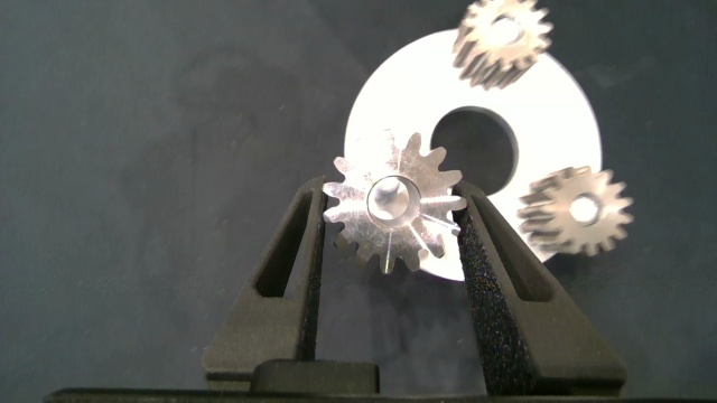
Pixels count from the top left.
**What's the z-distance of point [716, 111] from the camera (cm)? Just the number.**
21

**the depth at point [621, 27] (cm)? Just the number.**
21

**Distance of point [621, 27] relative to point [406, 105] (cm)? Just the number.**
14

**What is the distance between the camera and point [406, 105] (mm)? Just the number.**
199

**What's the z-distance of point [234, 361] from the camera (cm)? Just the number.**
6

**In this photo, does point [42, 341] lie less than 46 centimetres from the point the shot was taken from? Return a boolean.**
true

